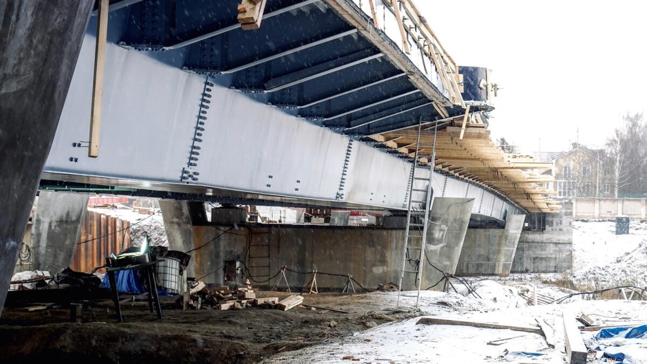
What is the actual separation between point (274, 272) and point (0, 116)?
26.1 m

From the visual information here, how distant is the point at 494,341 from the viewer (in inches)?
347

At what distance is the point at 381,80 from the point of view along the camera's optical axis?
9.85 metres

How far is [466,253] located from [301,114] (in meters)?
30.1

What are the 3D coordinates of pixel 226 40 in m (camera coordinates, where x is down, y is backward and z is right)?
(-1.75, -8.07, -1.20)

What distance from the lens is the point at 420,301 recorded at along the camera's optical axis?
650 inches

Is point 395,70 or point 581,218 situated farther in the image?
point 581,218

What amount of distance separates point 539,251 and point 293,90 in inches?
1486

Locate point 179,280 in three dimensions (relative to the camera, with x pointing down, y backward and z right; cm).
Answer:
(230, -1532, -339)

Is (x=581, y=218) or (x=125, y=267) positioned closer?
(x=125, y=267)

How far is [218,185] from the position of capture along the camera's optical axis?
370 inches

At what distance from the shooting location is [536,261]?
44.2 metres

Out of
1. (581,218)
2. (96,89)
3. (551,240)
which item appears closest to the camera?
(96,89)

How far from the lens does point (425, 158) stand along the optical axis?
19.7 m

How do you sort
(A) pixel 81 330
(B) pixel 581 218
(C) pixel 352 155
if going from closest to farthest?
1. (A) pixel 81 330
2. (C) pixel 352 155
3. (B) pixel 581 218

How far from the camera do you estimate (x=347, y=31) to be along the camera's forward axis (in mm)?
7441

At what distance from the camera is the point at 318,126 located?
12609mm

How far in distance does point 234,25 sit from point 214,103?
2.08 meters

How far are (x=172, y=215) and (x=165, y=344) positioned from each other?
19.8 m

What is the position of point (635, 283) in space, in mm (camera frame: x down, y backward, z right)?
(5749, -36812, 17627)

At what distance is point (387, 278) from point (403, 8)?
1912cm

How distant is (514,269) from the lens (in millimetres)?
44188

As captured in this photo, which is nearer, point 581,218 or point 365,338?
point 365,338
